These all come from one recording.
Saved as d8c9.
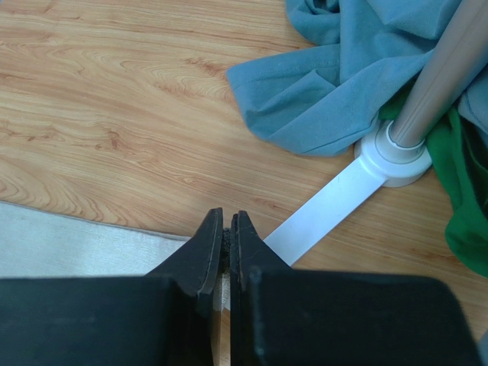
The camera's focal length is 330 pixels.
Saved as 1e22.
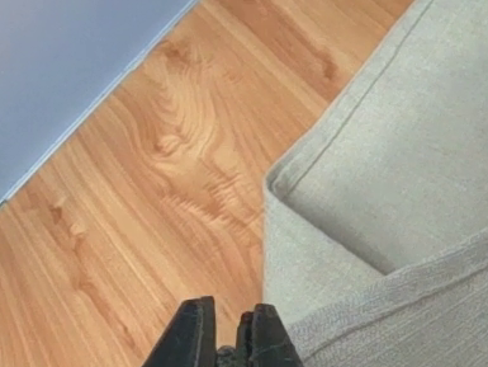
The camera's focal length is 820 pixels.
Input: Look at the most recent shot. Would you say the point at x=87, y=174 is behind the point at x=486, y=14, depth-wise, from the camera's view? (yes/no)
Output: Yes.
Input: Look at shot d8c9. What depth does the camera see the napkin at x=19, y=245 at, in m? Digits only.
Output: 0.336
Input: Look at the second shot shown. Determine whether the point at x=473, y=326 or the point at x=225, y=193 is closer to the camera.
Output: point at x=473, y=326
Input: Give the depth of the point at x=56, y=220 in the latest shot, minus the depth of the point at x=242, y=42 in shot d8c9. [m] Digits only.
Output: 0.139
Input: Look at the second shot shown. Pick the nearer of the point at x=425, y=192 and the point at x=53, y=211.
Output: point at x=425, y=192
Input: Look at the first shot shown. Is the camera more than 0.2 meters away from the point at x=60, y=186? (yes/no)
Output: Yes.
